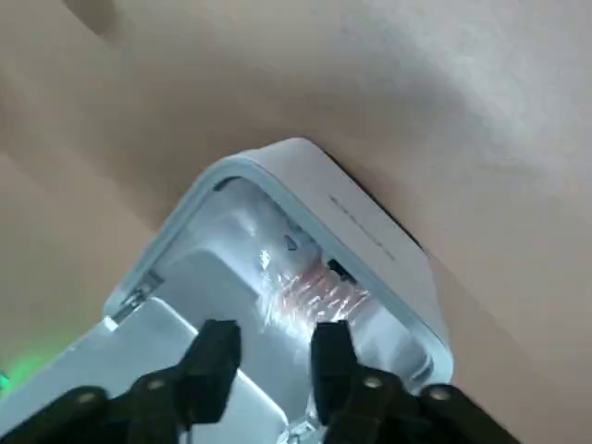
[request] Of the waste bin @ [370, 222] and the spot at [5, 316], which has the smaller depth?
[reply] The waste bin @ [370, 222] is nearer the lens.
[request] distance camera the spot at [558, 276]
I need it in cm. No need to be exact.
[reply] 24 centimetres, roughly.
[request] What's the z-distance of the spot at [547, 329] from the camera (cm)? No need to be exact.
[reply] The spot at [547, 329] sits about 26 centimetres away.
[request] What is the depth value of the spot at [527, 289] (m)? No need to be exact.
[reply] Around 0.25 metres.
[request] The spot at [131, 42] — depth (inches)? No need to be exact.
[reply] The camera is 11 inches from the spot at [131, 42].
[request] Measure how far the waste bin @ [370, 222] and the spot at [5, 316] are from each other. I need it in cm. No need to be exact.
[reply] 47 centimetres
